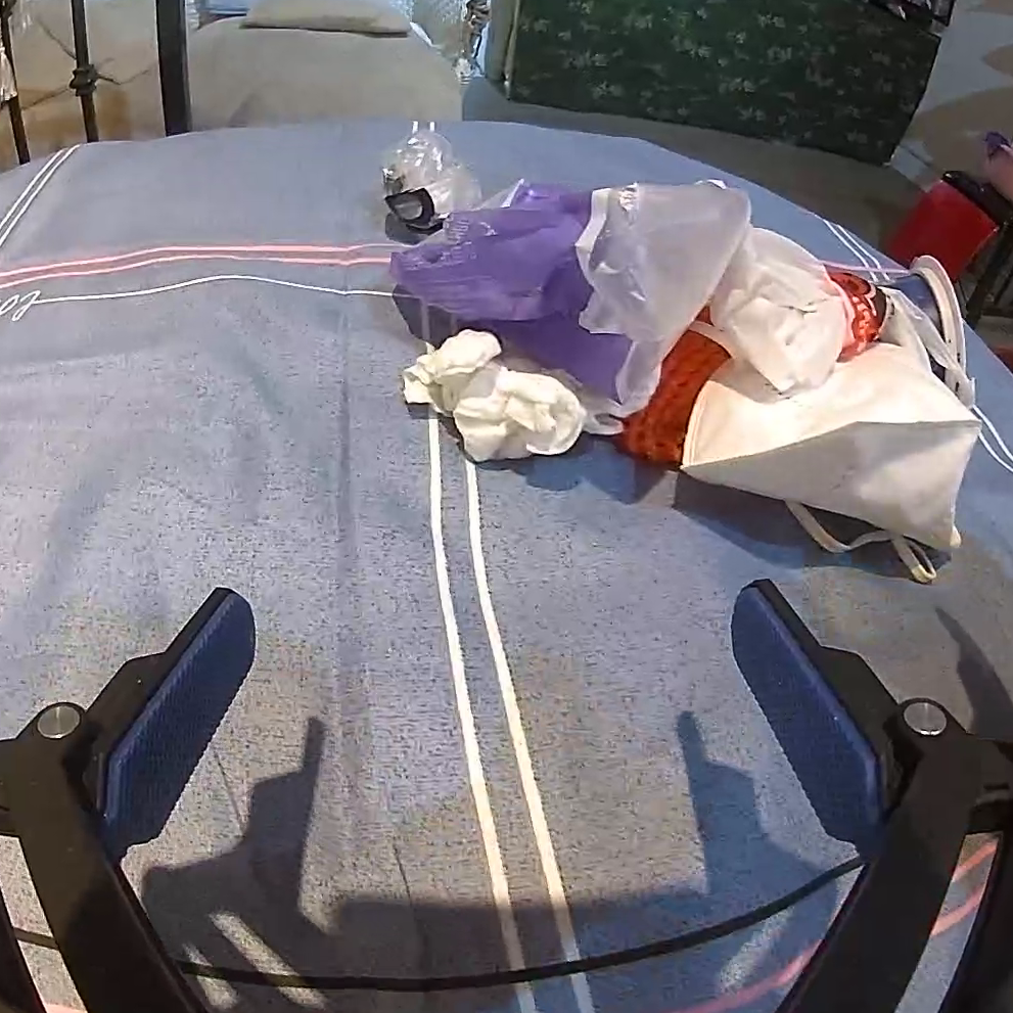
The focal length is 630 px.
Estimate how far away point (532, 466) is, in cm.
22.7
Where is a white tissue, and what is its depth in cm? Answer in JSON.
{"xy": [505, 405], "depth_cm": 21.0}
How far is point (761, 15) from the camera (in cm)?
180.8
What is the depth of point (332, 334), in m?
0.270
